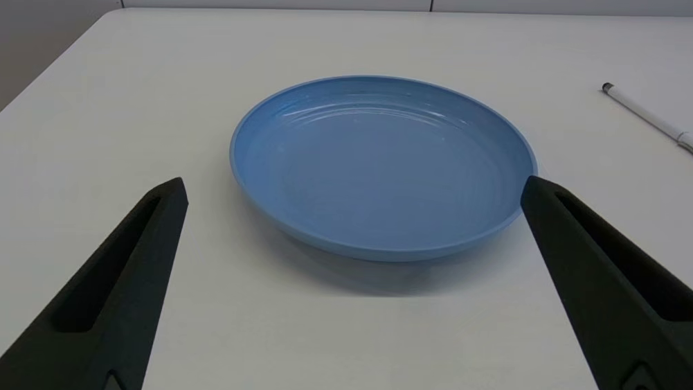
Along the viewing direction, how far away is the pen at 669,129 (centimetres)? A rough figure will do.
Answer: 38
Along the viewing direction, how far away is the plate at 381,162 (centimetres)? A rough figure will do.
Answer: 33
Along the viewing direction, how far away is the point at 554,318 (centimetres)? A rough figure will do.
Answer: 24
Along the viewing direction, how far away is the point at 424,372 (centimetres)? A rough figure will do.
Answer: 21
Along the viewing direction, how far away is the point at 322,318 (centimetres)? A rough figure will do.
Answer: 23
